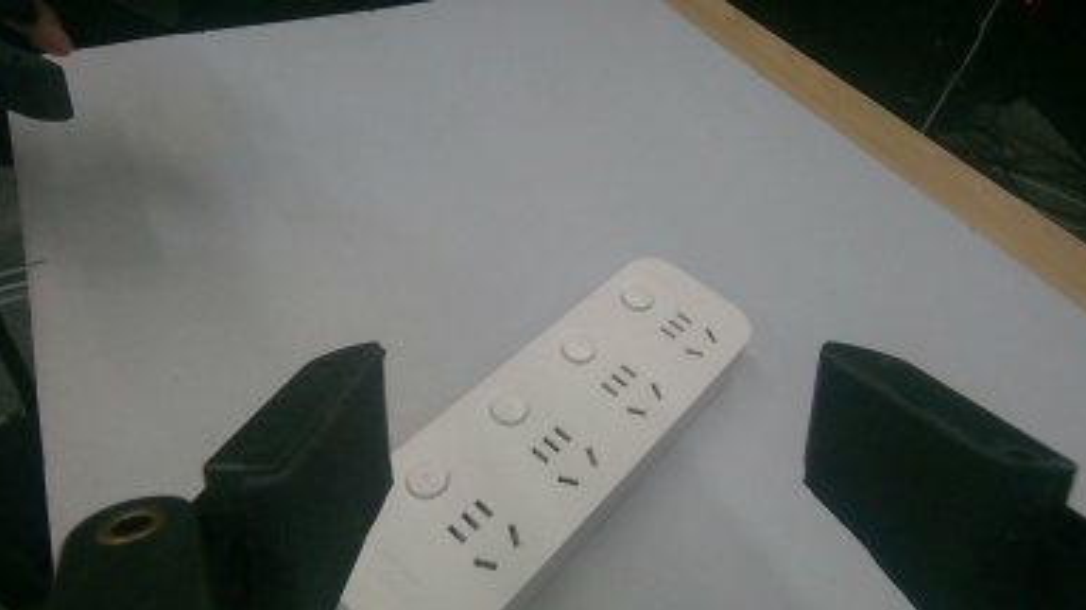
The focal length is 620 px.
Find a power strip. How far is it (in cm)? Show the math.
Position in the image: (514, 472)
Edge pixels: (463, 397), (599, 521)
Apparent size = √((599 − 463)² + (521 − 397)²) = 184 px
True size ≈ 7.0 cm
Depth = focal length × true size ÷ apparent size = 620 × 7.0 ÷ 184 = 23.6 cm
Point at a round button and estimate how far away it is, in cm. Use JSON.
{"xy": [426, 478], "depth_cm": 21.9}
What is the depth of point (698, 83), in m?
0.47
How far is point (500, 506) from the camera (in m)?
0.22
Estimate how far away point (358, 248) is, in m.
0.33
